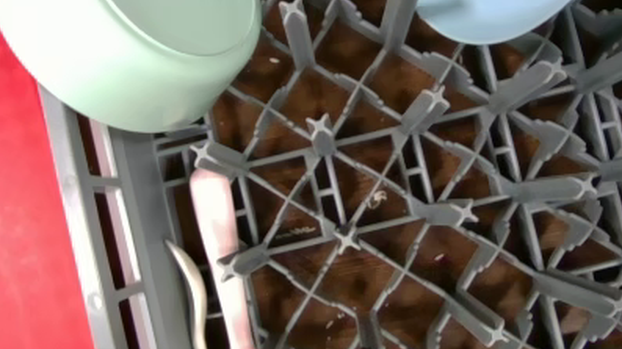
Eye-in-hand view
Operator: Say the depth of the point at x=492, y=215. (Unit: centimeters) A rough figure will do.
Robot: 29 cm
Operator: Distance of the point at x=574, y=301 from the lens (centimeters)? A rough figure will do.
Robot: 26 cm
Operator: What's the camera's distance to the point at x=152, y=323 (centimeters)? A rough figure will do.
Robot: 25 cm
